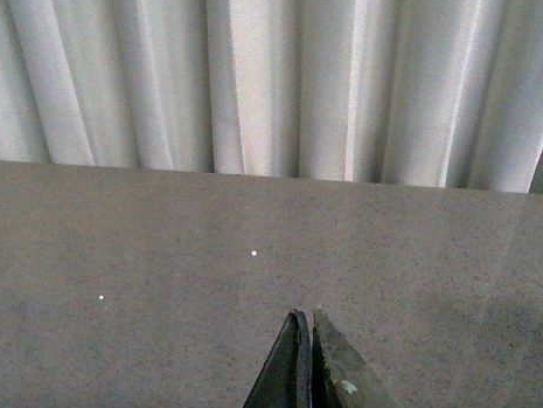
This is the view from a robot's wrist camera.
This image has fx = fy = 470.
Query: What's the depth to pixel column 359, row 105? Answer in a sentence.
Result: I'd estimate 69.0 centimeters.
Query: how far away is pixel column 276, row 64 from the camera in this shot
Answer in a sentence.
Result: I'd say 66.7 centimeters.
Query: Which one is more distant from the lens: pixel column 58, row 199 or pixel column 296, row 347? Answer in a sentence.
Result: Pixel column 58, row 199 sits farther back.
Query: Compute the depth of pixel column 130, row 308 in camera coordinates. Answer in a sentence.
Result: I'd say 46.4 centimeters.
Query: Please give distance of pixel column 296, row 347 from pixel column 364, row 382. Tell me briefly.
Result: About 1.4 centimeters, straight-line.
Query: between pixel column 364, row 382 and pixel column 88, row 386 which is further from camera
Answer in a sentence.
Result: Pixel column 88, row 386 is the farther one.
